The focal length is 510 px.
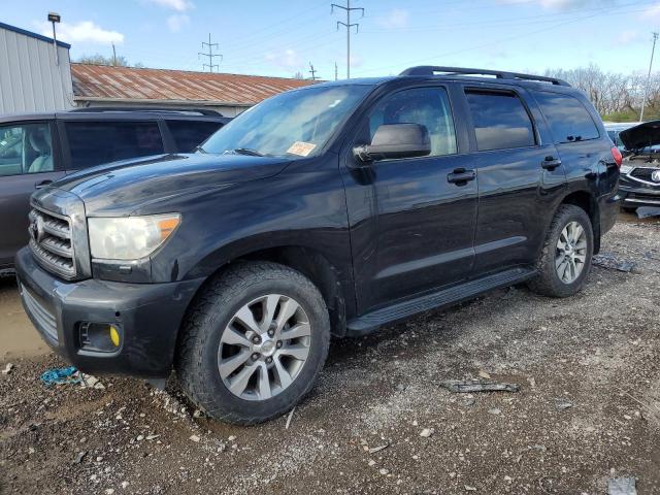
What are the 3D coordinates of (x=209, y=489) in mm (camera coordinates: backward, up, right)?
(-2246, -1066, -530)

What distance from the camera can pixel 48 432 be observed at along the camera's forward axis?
2.64 m

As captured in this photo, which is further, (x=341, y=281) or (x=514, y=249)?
(x=514, y=249)

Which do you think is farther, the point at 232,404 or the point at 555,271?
the point at 555,271

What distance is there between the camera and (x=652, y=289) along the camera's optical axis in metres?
5.03

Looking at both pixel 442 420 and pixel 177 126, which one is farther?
pixel 177 126

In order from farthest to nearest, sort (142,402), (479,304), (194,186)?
(479,304), (142,402), (194,186)

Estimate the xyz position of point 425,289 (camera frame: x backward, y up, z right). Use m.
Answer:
(-3.44, -0.28, 0.64)

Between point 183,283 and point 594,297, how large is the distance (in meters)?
4.02

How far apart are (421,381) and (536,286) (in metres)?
1.95

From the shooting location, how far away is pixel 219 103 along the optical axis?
62.7 ft

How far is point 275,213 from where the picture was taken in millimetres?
2600

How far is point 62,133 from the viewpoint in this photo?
4957 mm

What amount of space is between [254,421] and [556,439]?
1.55m

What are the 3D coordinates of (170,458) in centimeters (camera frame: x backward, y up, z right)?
(-244, -101, -76)

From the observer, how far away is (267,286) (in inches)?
101

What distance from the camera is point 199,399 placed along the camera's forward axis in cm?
250

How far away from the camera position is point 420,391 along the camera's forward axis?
10.1ft

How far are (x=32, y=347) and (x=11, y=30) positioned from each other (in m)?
13.5

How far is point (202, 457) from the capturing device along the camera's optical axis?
2447 mm

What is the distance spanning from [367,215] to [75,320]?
1.61m

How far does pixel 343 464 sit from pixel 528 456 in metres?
0.89

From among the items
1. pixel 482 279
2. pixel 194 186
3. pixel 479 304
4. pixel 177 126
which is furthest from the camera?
pixel 177 126
